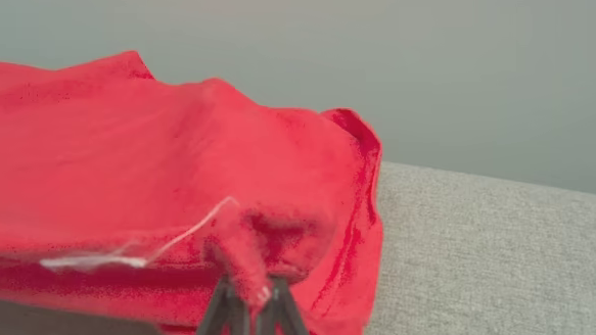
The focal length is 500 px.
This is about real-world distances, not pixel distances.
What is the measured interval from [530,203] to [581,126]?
0.191m

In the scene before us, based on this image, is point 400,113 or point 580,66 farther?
point 400,113

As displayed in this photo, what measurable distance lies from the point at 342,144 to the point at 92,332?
0.470 ft

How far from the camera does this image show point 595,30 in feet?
1.277

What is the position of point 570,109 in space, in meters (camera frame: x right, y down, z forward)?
(0.211, -0.043, 0.427)

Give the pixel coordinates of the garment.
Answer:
(41, 174)

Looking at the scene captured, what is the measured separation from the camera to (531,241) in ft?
0.819

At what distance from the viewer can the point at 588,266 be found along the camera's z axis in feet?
0.785

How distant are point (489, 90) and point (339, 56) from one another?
122mm

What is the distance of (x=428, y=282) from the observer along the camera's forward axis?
216 mm

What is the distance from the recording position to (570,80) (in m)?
0.414

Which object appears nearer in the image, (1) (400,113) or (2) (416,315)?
(2) (416,315)

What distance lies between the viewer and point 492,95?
1.428 ft

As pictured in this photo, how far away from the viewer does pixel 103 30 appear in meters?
0.490

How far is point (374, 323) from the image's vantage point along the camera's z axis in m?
0.194

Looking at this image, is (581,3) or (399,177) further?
(581,3)

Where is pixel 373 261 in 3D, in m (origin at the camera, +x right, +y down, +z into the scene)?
(0.031, 0.040, 0.212)

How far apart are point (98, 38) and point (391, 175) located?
34.9 cm
